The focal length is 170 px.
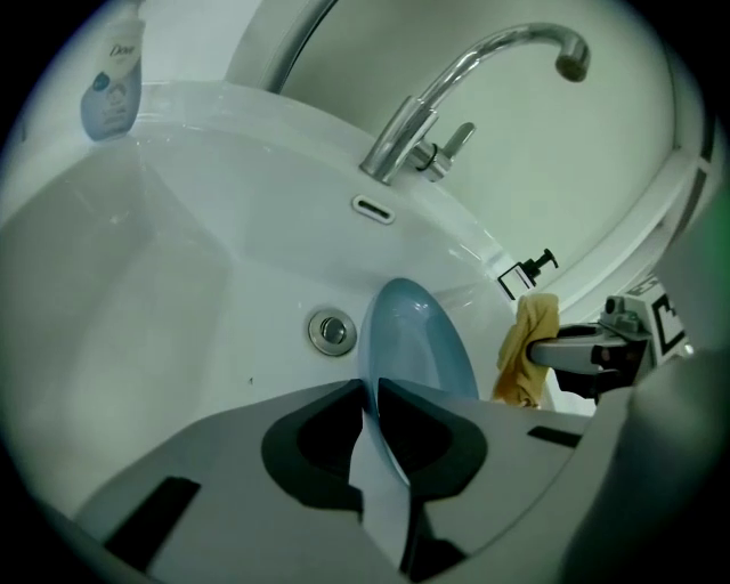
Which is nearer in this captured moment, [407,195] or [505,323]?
[407,195]

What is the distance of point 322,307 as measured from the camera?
218mm

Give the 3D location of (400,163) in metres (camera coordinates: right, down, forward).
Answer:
(0.040, -0.164, 0.184)

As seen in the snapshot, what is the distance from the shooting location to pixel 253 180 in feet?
0.442

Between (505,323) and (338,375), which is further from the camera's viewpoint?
(505,323)

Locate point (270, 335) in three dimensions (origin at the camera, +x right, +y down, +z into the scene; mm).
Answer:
(-105, 45, 168)

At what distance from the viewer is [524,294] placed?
0.317m

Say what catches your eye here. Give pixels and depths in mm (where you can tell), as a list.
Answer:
- bottle (112,82)
- drain (332,332): 208 mm

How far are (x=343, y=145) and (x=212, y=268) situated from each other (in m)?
0.228

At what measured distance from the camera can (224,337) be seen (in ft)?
0.454

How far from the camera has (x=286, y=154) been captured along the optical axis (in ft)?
0.420

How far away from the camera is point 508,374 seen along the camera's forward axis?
0.507ft

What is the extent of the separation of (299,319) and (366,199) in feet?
0.521

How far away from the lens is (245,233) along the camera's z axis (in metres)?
0.168

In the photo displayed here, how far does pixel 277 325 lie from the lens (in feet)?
0.582

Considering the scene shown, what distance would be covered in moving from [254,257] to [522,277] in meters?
0.505

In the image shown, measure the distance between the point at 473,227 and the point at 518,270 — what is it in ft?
0.475

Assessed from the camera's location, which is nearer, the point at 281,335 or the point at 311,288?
the point at 281,335
